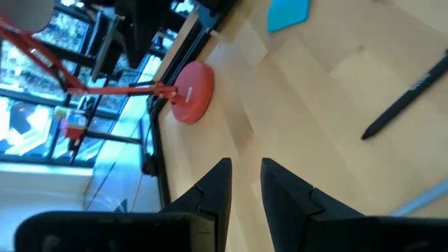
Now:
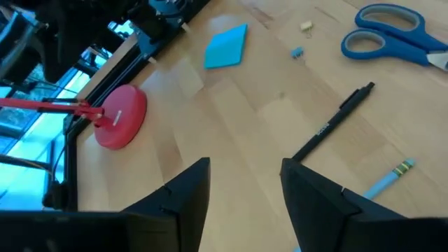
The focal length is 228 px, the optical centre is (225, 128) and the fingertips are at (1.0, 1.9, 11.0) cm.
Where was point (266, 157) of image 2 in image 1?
[344, 121]
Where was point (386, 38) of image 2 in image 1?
out of view
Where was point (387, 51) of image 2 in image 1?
out of view
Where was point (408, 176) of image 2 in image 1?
out of view
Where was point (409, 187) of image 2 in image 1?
out of view
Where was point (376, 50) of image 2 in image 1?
out of view
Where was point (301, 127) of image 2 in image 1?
[388, 82]
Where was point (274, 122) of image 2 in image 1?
[353, 81]
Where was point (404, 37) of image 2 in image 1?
out of view
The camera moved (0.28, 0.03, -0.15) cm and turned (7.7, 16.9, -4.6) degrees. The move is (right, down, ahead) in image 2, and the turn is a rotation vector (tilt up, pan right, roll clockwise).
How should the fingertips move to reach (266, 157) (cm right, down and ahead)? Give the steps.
In image 1: (344, 121)
Lens distortion: small
Without the rotation = (344, 121) rotated by (-7.7, -16.9, 4.6) degrees = (267, 157)
Disparity in x = 267 − 266 = 1 px, too small to triangulate
Depth by eye ≈ 29.4 cm
Right of the camera = (x − centre x) × depth ÷ focal length = (266 − 225) × 29.4 ÷ 228 = 5.3 cm
Down from the camera = (y − centre y) × depth ÷ focal length = (157 − 128) × 29.4 ÷ 228 = 3.7 cm
Offset = (right, down, depth) − fingertips = (5.3, 3.7, 29.4) − (1.0, 1.9, 11.0) = (4.3, 1.8, 18.4) cm
Would the fingertips close on that exact spot? no
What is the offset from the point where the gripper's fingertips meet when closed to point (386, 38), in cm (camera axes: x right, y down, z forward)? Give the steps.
In image 1: out of view, so can't triangulate
Depth by eye ≈ 25.5 cm
Right of the camera ≈ 18.3 cm
Down from the camera ≈ -10.2 cm
Offset = (right, down, depth) − fingertips = (18.3, -10.2, 25.5) − (1.0, 1.9, 11.0) = (17.3, -12.1, 14.5) cm
Would the fingertips close on that exact spot? no
